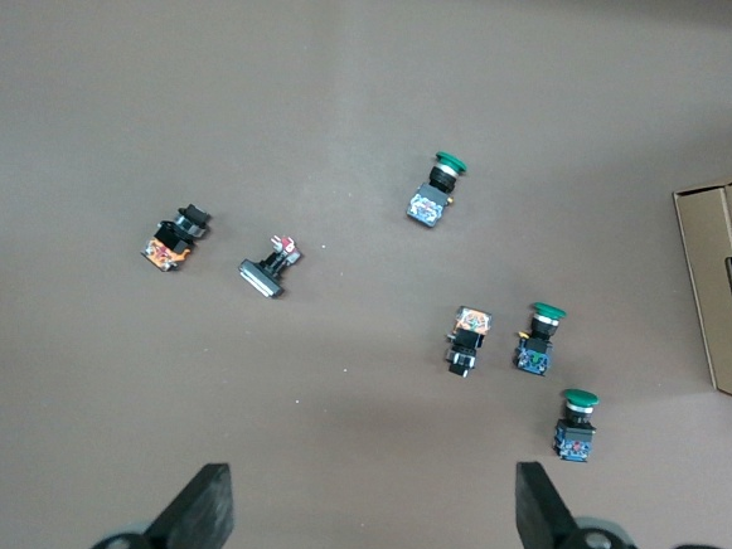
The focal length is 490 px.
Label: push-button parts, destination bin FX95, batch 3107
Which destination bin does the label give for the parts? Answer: Bin FX95
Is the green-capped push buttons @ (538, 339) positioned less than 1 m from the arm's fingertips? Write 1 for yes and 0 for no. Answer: 1
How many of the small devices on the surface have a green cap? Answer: Three
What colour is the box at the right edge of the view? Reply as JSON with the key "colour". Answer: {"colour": "brown"}
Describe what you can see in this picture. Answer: Several small switch-like components, some with green caps, are scattered on a plain greyish-brown surface, with part of a cardboard box at the right and your two dark gripper fingers at the bottom.
